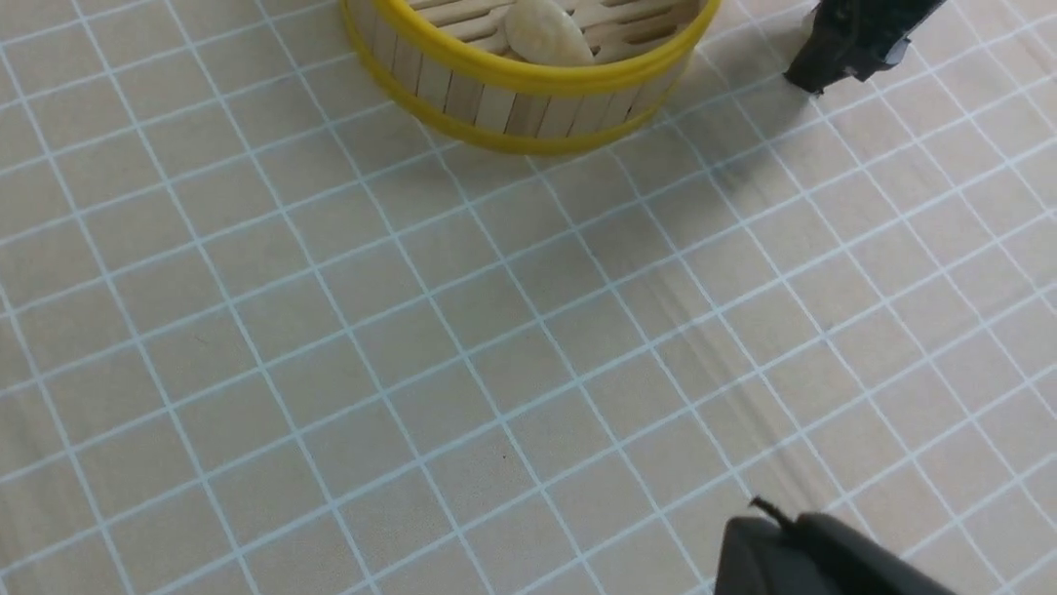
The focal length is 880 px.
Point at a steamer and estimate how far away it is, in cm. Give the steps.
Location: (529, 88)
Endpoints: (373, 77), (679, 77)
Apparent span = 679 - 373 = 306 px
True span ≈ 17.8 cm
Depth = focal length * true span / apparent span = 880 * 17.8 / 306 = 51.2 cm
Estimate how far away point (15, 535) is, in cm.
39.8
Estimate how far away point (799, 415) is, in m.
0.490
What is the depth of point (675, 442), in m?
0.470
